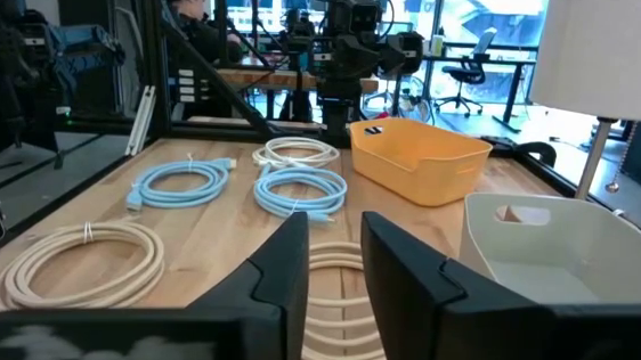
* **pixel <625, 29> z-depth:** 317 mm
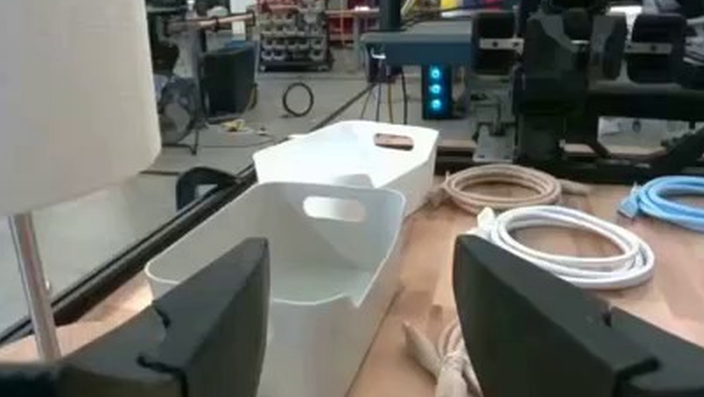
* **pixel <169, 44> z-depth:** 3420 mm
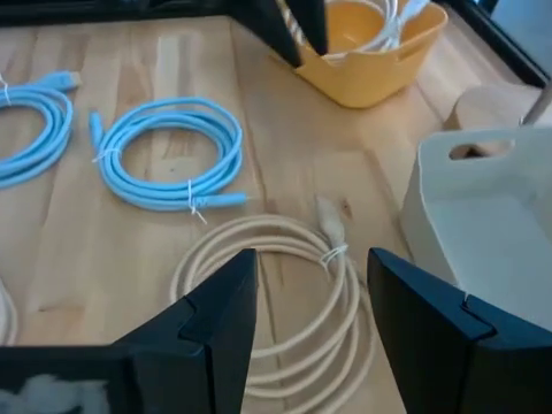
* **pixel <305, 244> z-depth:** 311 mm
